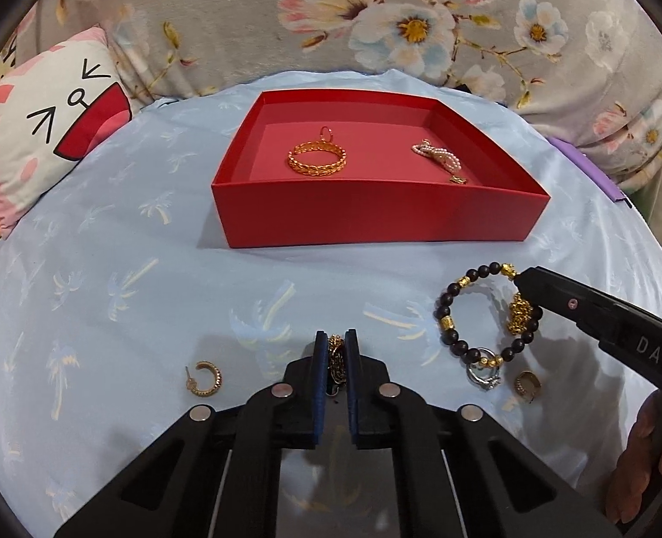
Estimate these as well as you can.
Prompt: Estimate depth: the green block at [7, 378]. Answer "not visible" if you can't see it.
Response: not visible

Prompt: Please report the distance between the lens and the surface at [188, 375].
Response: 112 millimetres.

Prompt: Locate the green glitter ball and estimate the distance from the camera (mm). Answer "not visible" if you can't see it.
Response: not visible

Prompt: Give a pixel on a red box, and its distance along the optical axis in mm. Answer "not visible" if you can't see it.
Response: [379, 217], 159 millimetres

